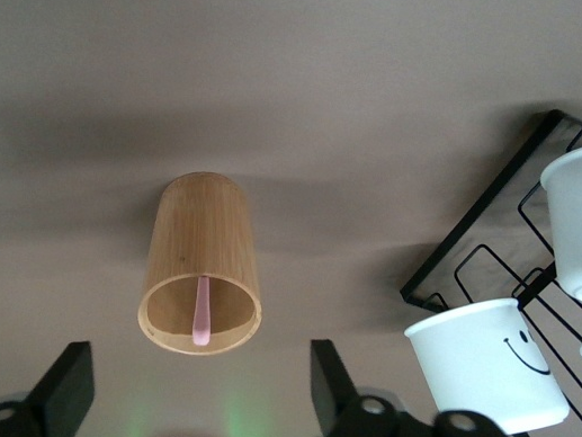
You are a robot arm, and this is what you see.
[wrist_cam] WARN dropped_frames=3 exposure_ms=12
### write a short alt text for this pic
A gripper approaches a wooden cup with a pink strip in it, beside a black wire rack holding white cups.

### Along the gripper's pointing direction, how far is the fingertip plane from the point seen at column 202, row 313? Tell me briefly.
Approx. 12.6 centimetres.

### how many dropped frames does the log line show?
3 frames

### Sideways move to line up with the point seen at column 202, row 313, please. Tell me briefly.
Something like 0.8 centimetres left.

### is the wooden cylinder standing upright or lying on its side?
lying on its side

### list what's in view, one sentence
A wooden cup-like cylinder, a pink stick-like strip, a black wire rack, two white cups, black gripper fingers and a plain pale surface.

